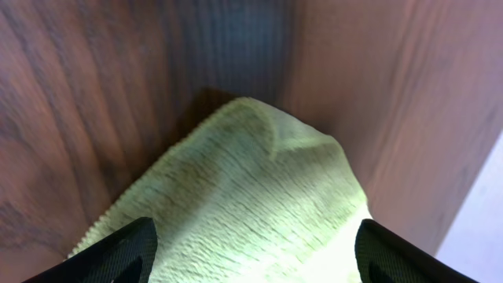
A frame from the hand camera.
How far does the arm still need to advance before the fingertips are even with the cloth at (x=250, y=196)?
Around 4.3 cm
